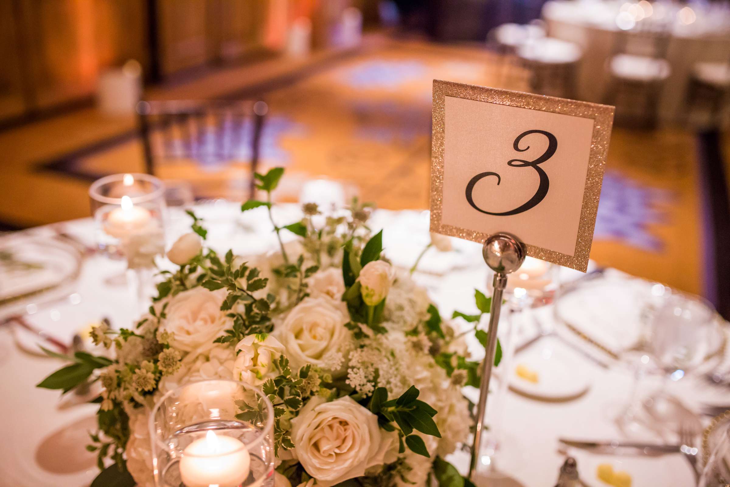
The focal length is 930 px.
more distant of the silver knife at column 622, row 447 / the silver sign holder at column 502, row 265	The silver knife.
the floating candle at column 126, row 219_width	0.055 m.
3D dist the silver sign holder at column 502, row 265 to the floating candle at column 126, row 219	0.466 m.
